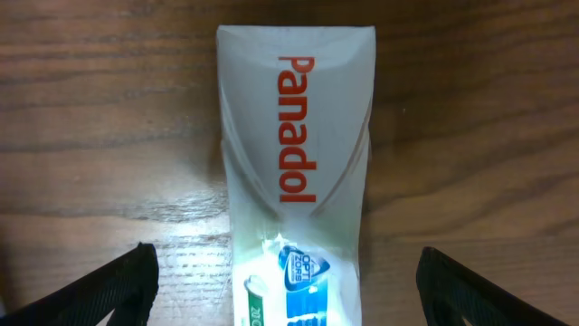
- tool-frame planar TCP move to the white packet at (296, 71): right 0 cm; up 6 cm
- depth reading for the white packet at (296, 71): 9 cm
